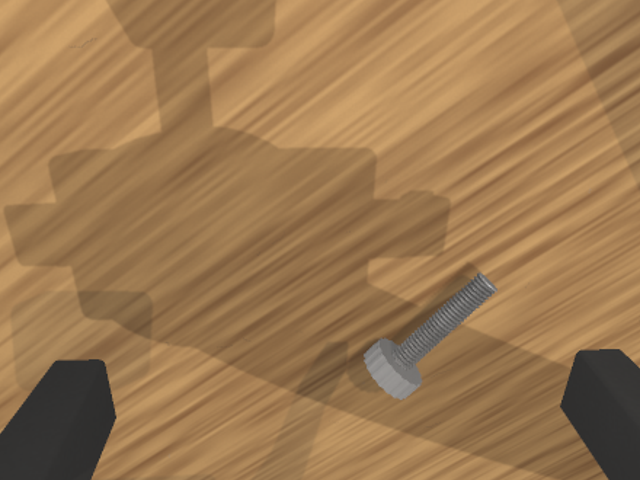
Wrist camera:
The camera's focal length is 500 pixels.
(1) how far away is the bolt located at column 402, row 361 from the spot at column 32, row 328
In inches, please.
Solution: 6 in
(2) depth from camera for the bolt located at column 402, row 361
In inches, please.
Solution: 8 in
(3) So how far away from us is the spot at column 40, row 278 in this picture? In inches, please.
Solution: 7 in
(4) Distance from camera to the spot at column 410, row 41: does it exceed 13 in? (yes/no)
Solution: no
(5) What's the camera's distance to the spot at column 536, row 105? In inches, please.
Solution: 7 in
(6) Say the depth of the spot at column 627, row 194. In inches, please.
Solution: 8 in
